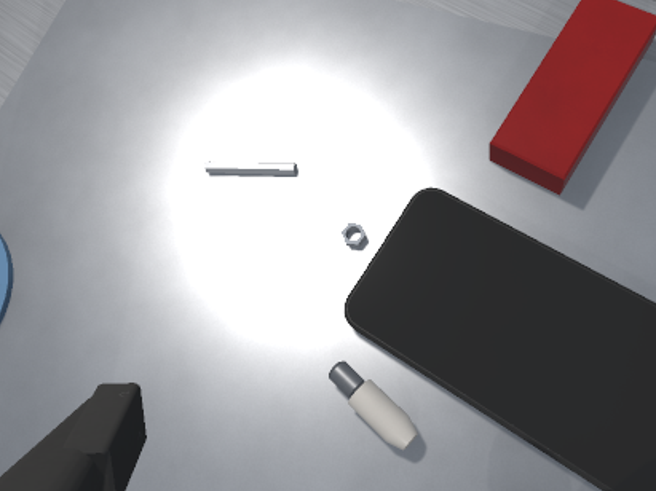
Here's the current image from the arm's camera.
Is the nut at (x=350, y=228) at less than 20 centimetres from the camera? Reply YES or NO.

NO.

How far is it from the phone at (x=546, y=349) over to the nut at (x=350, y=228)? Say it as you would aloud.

Ten centimetres.

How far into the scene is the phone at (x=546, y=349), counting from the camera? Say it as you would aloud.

Twenty-seven centimetres.

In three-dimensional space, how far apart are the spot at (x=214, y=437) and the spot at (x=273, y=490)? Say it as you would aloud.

Three centimetres.

